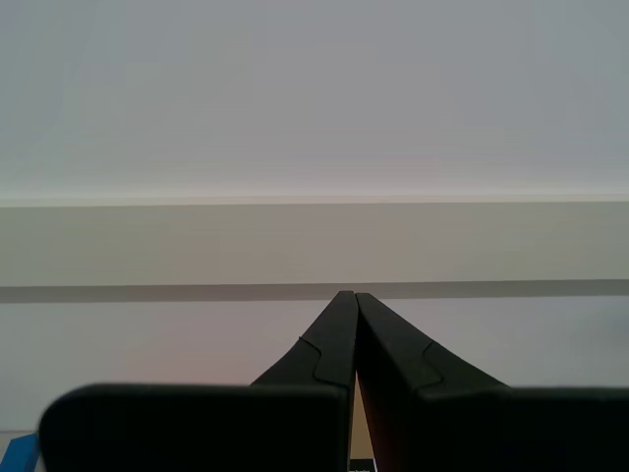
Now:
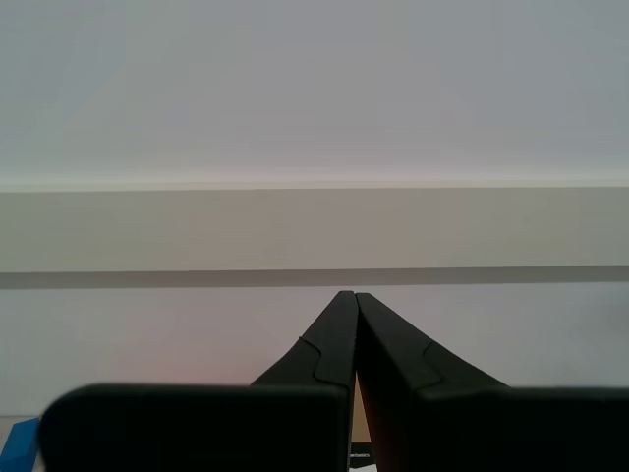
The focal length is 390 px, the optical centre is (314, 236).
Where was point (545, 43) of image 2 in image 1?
out of view
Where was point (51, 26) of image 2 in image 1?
out of view
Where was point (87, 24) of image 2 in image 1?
out of view
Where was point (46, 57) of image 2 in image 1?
out of view
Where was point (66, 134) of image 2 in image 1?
out of view
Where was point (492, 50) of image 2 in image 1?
out of view
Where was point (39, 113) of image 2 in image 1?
out of view
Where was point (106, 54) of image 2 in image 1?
out of view
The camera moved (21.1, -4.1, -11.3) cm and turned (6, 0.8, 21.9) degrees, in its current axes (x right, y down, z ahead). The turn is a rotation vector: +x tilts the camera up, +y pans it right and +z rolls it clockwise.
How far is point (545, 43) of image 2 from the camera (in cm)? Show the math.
In image 1: out of view, so can't triangulate
Depth by eye ≈ 21.0 cm
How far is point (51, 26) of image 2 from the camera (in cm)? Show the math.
In image 1: out of view, so can't triangulate
Depth by eye ≈ 20.1 cm
